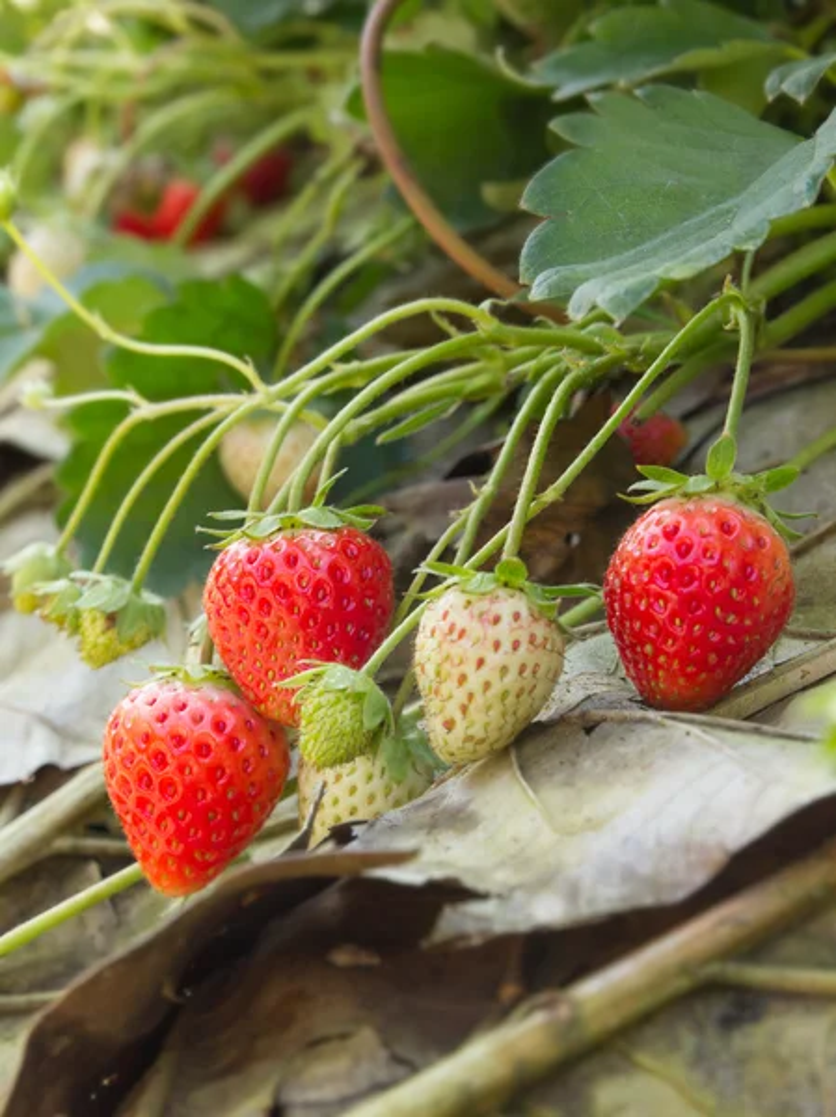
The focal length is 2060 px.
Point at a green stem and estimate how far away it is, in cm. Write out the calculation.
Position in the image: (611, 421)
Edges: (477, 568), (728, 293)
Span in the image = √((728 - 477)² + (568 - 293)²) = 372 px
Actual span ≈ 6.4 cm
Depth = focal length × actual span / span in the image = 2060 × 6.4 / 372 = 35.4 cm
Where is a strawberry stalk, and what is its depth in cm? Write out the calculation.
Position in the image: (544, 447)
Edges: (503, 557), (604, 358)
Span in the image = √((604 - 503)² + (557 - 358)²) = 223 px
Actual span ≈ 3.9 cm
Depth = focal length × actual span / span in the image = 2060 × 3.9 / 223 = 36.0 cm
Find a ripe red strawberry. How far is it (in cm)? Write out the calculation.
Position in the image: (190, 779)
Edges: (188, 892), (192, 682)
Span in the image = √((192 - 188)² + (892 - 682)²) = 210 px
Actual span ≈ 3.7 cm
Depth = focal length × actual span / span in the image = 2060 × 3.7 / 210 = 36.3 cm
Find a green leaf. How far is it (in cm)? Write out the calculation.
Position in the image: (159, 382)
Edges: (118, 572), (215, 285)
Span in the image = √((215 - 118)² + (572 - 285)²) = 303 px
Actual span ≈ 7.2 cm
Depth = focal length × actual span / span in the image = 2060 × 7.2 / 303 = 49.0 cm
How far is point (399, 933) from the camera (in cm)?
31.9
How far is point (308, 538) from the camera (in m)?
0.363
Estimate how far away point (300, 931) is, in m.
0.330
